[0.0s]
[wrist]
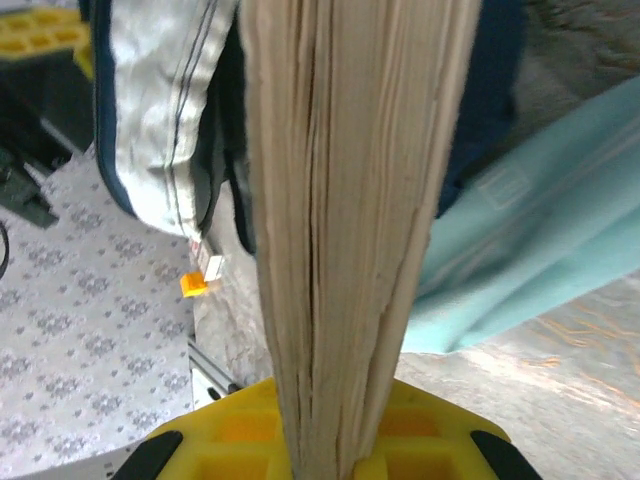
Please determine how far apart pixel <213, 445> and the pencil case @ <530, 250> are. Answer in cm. roughly 19.1 cm
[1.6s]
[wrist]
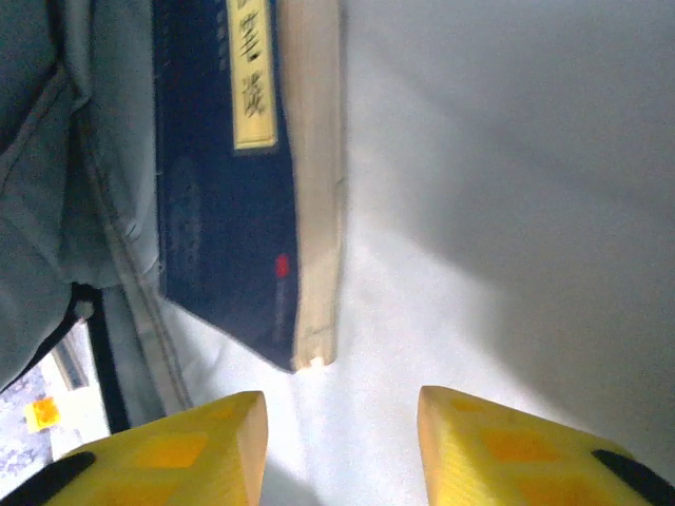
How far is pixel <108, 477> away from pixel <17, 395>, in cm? roughly 67.7 cm
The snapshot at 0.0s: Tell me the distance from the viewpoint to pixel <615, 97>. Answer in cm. roughly 18.0 cm
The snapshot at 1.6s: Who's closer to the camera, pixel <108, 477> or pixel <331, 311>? pixel <108, 477>
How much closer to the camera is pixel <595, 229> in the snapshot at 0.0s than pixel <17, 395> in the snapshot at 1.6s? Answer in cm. 38.8 cm
